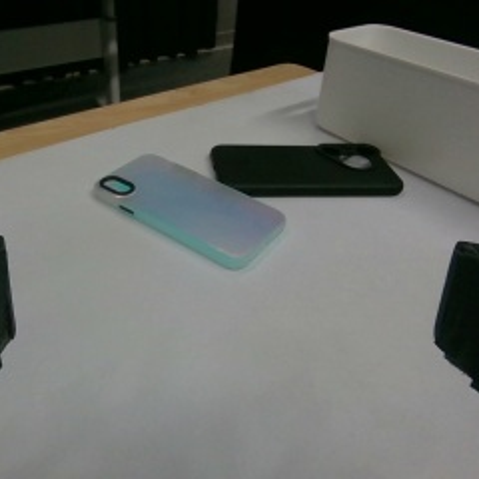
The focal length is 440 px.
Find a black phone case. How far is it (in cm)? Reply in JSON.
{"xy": [270, 170], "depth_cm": 38.1}
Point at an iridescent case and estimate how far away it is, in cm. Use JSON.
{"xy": [226, 224], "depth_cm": 32.0}
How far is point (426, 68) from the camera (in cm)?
35.8
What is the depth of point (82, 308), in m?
0.263
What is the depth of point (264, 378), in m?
0.232
